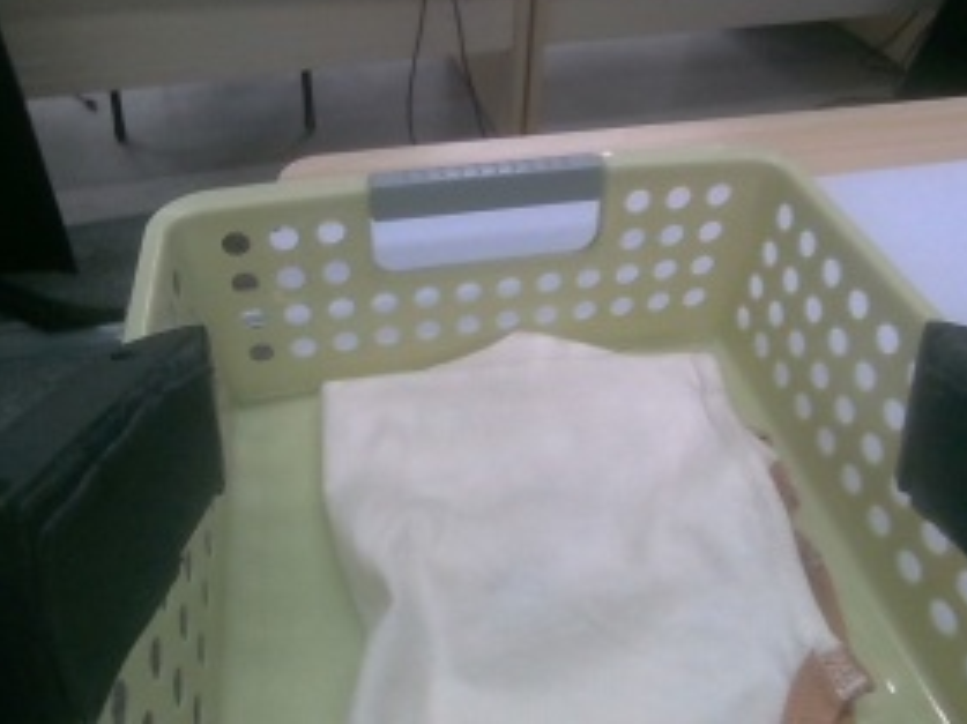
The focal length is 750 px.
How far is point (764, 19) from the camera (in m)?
1.578
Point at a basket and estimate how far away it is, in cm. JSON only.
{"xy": [441, 261], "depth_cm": 26.2}
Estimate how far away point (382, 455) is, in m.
0.245
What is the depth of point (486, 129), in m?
1.628
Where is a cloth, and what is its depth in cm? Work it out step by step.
Position in the image: (563, 517)
Edge pixels: (334, 530), (798, 530)
Apparent size = 798 - 334 = 464 px
Physical size ~ 13.6 cm
Distance = focal length * physical size / apparent size = 750 * 13.6 / 464 = 22.0 cm
